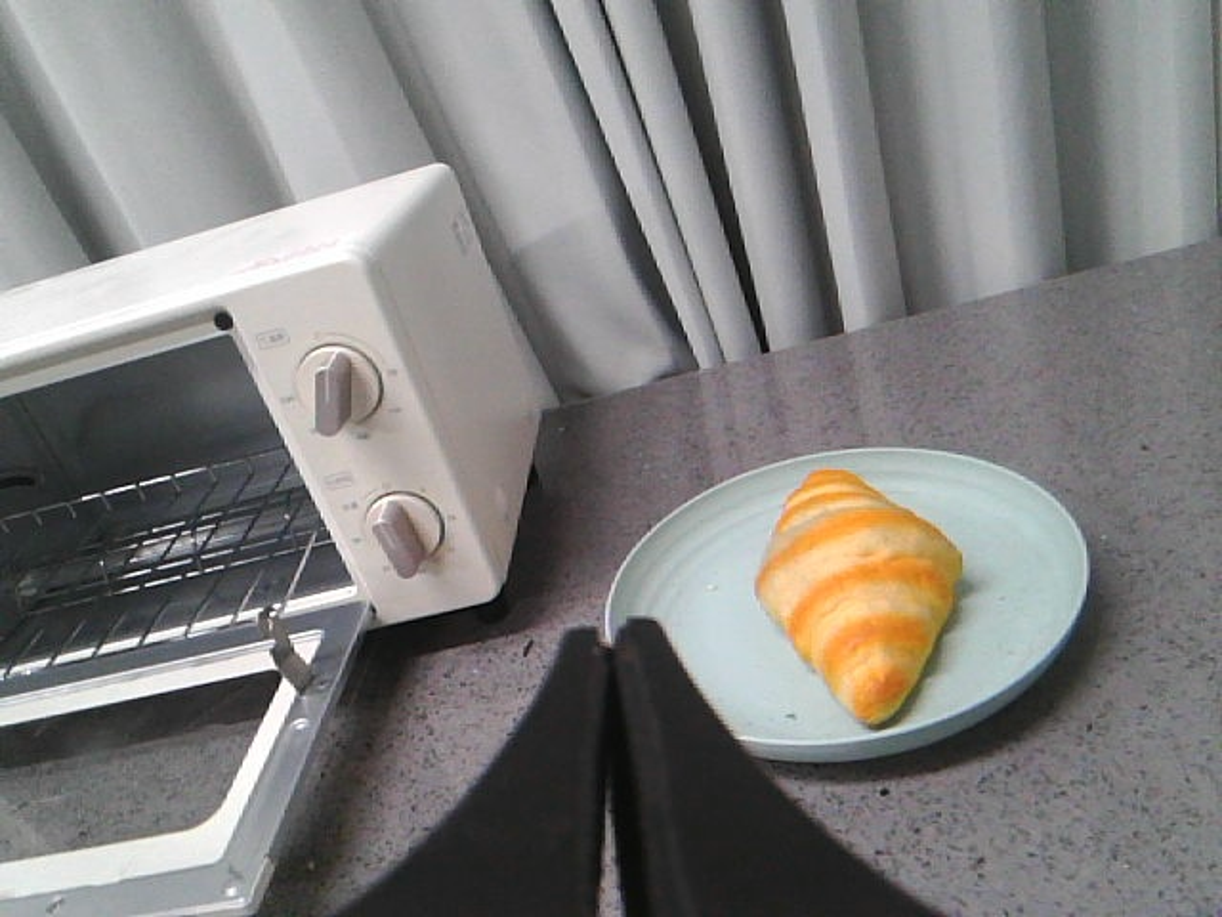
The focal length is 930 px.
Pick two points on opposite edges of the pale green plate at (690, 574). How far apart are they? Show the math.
Physical size ≈ 19.0 cm
Edges: (608, 605), (1081, 605)
Size in pixels = 1081 − 608 = 473 px
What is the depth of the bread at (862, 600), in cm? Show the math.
Physical size ≈ 7.8 cm
Edges: (769, 540), (932, 646)
Size in pixels = √((932 − 769)² + (646 − 540)²) = 194 px
Depth = focal length × physical size / size in pixels = 930 × 7.8 / 194 = 37.4 cm
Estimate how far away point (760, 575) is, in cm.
39.5
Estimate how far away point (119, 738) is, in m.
0.49
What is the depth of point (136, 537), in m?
0.62
